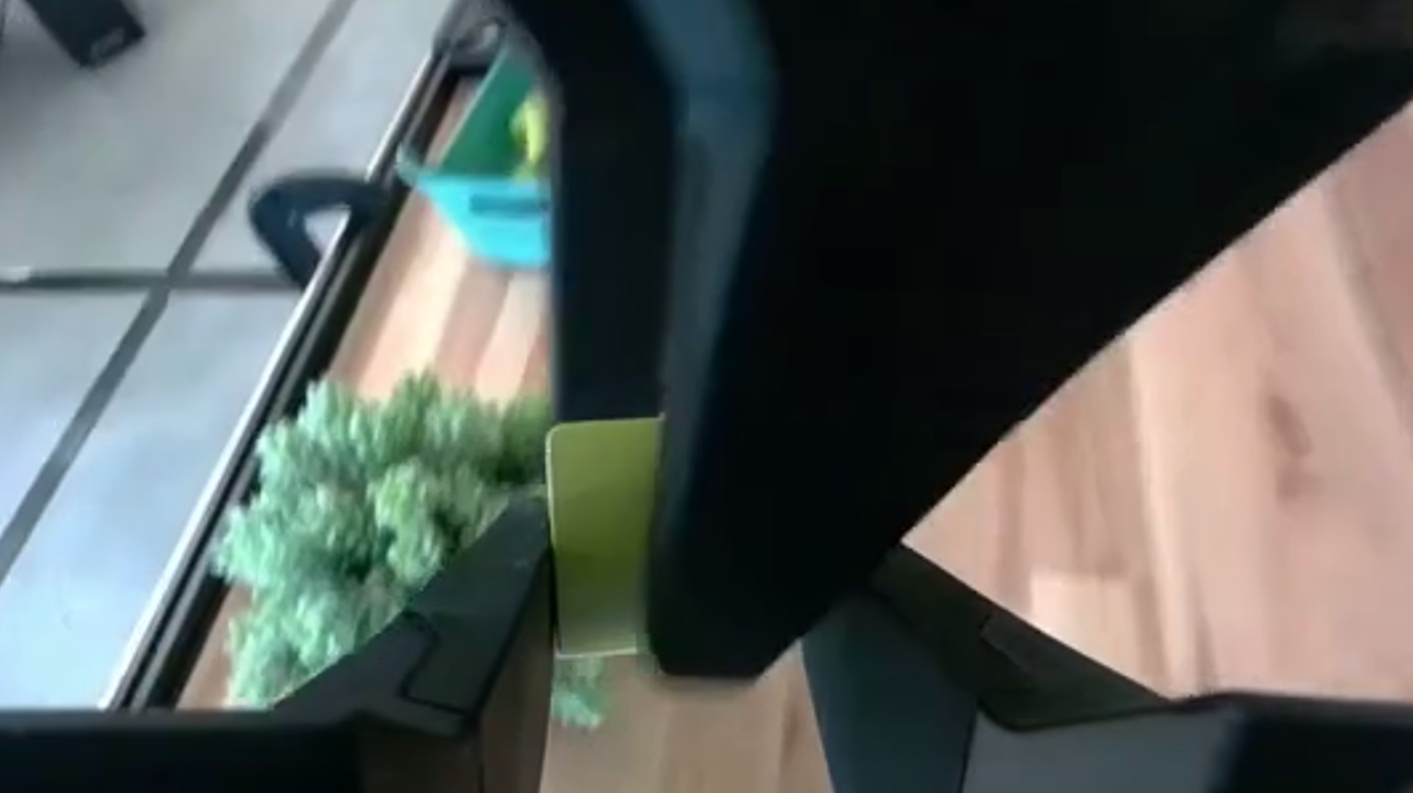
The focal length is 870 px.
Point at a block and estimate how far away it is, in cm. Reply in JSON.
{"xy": [600, 536], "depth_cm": 9.3}
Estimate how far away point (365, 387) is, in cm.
48.7
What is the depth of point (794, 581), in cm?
7.9
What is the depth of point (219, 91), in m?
2.624
